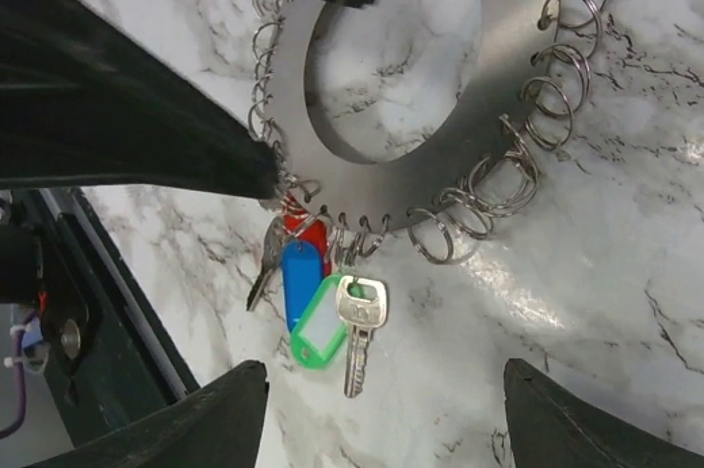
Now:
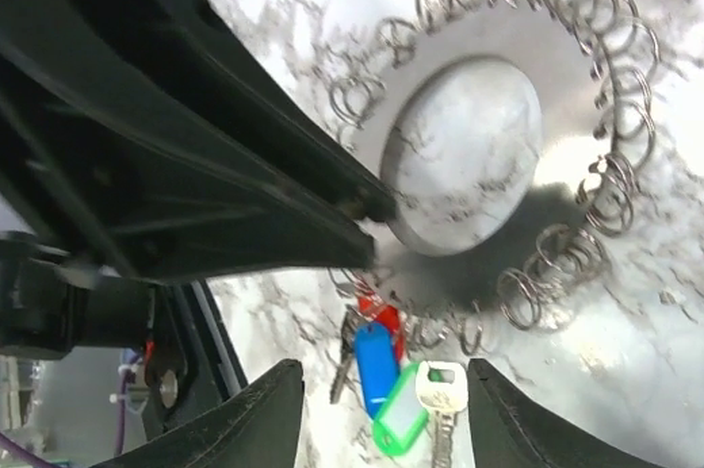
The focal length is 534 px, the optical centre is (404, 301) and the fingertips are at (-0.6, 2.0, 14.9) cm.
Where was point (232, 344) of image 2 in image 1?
[136, 282]
